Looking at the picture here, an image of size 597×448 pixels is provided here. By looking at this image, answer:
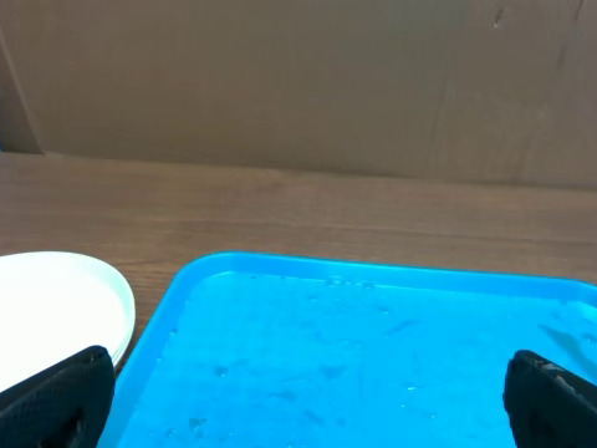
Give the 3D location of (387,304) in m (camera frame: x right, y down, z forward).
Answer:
(0.080, 0.072, 0.359)

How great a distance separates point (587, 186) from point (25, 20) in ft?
2.84

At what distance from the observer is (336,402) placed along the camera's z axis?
0.27 m

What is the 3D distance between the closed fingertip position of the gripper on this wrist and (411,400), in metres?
0.21

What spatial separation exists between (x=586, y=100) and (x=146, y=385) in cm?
63.4

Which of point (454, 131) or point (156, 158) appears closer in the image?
point (454, 131)

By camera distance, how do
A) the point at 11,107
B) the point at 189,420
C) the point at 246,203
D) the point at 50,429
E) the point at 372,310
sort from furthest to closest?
the point at 11,107
the point at 246,203
the point at 372,310
the point at 189,420
the point at 50,429

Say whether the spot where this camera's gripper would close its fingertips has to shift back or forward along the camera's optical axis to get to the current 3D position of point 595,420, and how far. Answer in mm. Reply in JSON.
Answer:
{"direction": "back", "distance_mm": 30}

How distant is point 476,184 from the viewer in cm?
60.2

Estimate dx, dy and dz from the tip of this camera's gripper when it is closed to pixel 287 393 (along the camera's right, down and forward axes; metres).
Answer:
(-0.009, 0.082, 0.180)

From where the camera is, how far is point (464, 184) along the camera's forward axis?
1.971ft

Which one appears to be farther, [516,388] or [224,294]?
[224,294]

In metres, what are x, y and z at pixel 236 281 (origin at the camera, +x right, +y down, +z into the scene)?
(-0.057, 0.054, 0.378)

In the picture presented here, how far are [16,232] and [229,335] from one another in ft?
0.96

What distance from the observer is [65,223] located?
18.32 inches

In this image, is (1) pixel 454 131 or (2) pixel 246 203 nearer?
(2) pixel 246 203

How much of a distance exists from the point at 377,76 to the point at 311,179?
0.17m

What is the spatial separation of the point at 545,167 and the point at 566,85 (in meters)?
0.12

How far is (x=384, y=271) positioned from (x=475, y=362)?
0.374 ft

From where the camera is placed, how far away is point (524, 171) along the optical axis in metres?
0.60

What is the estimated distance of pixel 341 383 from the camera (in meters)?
0.28

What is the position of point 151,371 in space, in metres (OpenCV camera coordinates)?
(-0.104, 0.105, 0.288)

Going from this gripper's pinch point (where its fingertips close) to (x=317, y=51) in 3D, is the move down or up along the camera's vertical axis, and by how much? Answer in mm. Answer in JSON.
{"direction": "up", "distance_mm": 264}

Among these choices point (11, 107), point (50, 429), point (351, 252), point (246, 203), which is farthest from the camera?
point (11, 107)

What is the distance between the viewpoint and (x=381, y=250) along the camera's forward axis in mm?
440

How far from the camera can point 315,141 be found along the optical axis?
0.61 meters

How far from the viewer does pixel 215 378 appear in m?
0.28
